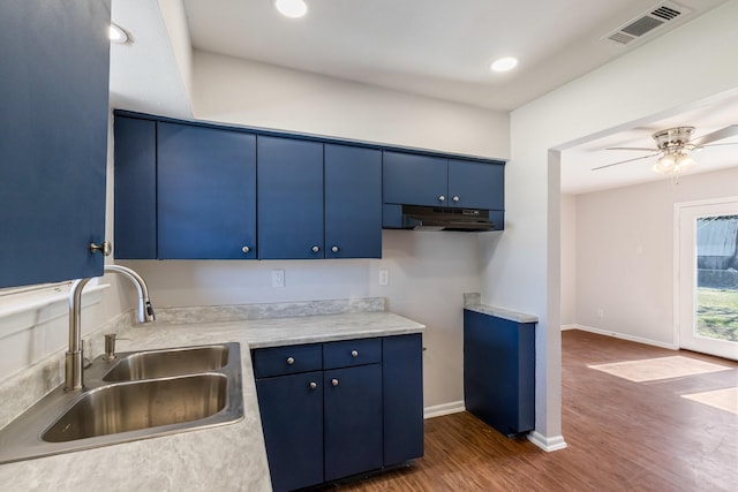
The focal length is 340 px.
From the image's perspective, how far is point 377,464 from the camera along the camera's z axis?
6.70ft

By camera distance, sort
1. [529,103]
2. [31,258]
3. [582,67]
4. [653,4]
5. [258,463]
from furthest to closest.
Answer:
[529,103] > [582,67] > [653,4] > [258,463] > [31,258]

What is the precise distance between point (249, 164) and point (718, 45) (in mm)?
2396

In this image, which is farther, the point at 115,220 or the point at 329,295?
the point at 329,295

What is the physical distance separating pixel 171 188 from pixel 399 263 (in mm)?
1647

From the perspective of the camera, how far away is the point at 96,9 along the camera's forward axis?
73 centimetres

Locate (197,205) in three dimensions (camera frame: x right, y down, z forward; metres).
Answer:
(-0.98, -0.23, 1.94)

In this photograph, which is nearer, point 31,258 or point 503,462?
point 31,258

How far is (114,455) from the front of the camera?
2.53 feet

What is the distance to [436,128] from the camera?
251 cm

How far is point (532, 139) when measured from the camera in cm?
255

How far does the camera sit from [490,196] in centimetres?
272

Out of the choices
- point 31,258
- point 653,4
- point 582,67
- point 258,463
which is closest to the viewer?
point 31,258

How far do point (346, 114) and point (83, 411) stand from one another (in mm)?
1957

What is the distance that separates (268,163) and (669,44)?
224 centimetres

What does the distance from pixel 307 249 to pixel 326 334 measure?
0.55 meters

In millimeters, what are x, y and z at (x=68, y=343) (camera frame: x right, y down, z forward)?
(-1053, 343, 1191)

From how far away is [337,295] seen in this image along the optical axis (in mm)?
2518

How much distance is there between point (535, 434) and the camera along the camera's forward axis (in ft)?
8.05

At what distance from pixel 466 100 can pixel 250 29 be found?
1.57 meters

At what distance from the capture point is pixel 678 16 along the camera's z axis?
160 cm

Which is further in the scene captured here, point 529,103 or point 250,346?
point 529,103

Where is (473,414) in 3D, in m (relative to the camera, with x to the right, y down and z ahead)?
(0.87, 1.41, 2.84)
